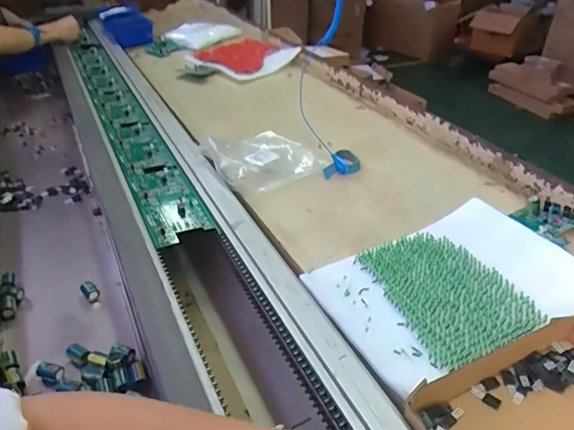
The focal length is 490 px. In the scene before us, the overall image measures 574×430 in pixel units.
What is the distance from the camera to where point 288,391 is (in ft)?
2.543

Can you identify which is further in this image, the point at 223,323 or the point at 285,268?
the point at 223,323

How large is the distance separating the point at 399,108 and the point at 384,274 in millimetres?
574

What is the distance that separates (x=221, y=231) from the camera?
74.8cm

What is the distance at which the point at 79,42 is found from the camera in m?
1.862

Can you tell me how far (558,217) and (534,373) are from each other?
291mm

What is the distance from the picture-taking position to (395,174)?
85.1 centimetres

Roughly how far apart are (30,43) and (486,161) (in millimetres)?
1449

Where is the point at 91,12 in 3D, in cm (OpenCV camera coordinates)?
(-83.6, -86.6, 209.7)

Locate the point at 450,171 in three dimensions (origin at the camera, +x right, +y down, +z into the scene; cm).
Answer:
(28.6, -7.6, 85.7)

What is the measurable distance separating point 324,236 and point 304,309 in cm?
15.8

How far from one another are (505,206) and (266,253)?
0.397 meters

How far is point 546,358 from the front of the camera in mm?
513

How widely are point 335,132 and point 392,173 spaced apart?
26.8cm

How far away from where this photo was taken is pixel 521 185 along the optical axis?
2.642ft

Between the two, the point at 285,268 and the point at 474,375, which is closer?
the point at 474,375

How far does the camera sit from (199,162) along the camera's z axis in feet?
3.028

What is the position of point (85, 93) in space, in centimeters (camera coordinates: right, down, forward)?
(-50.7, -30.6, 123.4)

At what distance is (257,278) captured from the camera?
65.9 centimetres

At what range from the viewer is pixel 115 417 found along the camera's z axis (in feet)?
1.103

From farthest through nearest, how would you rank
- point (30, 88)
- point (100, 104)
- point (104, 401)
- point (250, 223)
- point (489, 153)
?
point (30, 88) → point (100, 104) → point (489, 153) → point (250, 223) → point (104, 401)

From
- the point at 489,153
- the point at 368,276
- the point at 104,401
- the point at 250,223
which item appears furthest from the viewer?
the point at 489,153

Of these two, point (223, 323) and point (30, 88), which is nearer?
point (223, 323)
